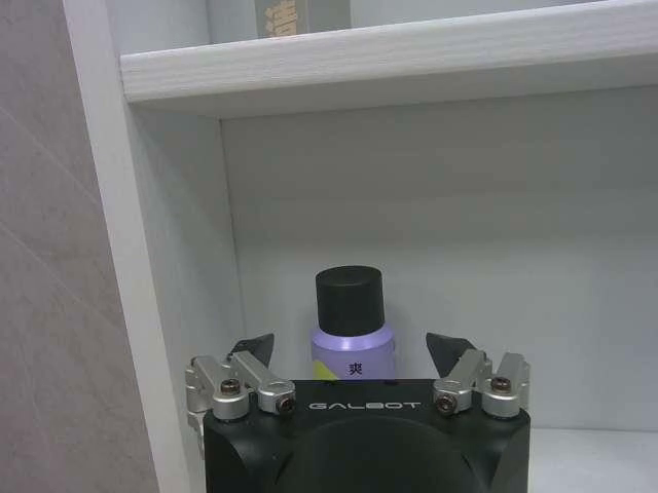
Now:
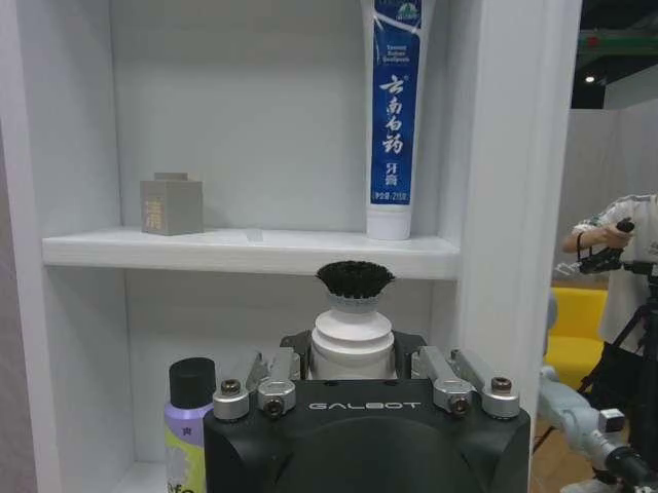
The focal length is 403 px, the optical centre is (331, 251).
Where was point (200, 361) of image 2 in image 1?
[355, 267]
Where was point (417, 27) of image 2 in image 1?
out of view
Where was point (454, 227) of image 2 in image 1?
out of view
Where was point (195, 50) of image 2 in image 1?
out of view
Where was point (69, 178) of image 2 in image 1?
out of view
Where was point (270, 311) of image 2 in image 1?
[436, 199]
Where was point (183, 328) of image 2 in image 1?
[309, 233]
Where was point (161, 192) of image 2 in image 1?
out of view
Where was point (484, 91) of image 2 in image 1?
out of view
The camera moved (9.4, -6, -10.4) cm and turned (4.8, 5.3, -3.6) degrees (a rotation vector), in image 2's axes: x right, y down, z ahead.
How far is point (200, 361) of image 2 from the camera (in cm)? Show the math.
Same point in image 1: (355, 267)
Lens distortion: small
With the camera's turn undone = (355, 267) rotated by (-4.8, -5.3, 3.6) degrees = (316, 301)
Parallax in x = 316 - 200 = 116 px
Pixels from centre = 316 - 331 = -15 px
Depth = (focal length * move right - pixels from centre * move ahead) / parallax = (403 * 9.4 - (-15) * (-10.4)) / 116 = (3788.2 - 156) / 116 = 3632.2 / 116 = 31.3 cm
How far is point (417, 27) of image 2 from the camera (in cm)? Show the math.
Same point in image 1: out of view, so can't triangulate
Depth ~ 26.6 cm
